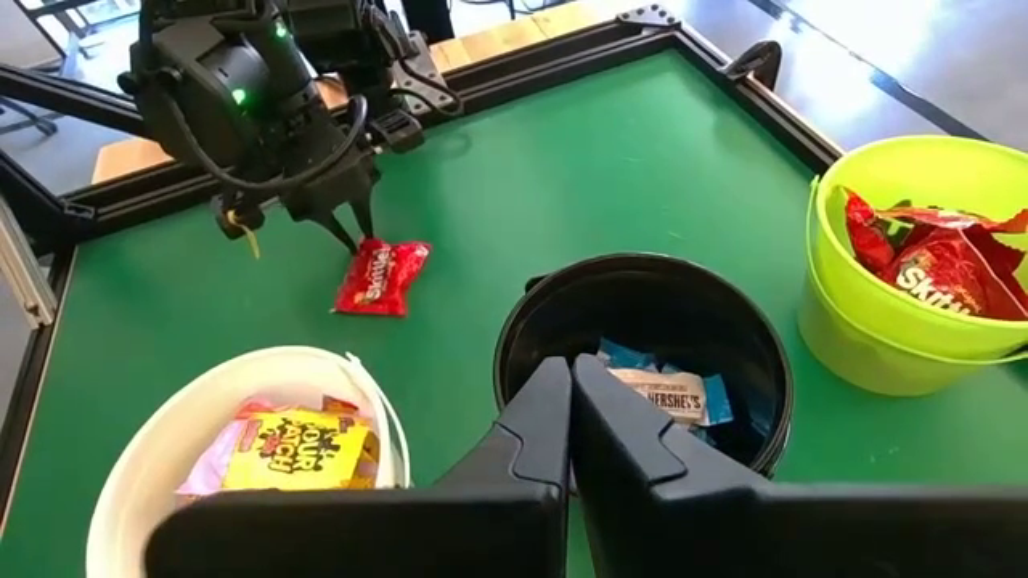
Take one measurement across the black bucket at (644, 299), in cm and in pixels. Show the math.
True size ~ 14.6 cm
Edge pixels: (512, 313), (790, 385)
Apparent size = sqrt((790 - 512)**2 + (385 - 313)**2) = 287 px
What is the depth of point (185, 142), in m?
0.318
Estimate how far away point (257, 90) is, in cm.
33.0
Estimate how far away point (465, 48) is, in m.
0.702
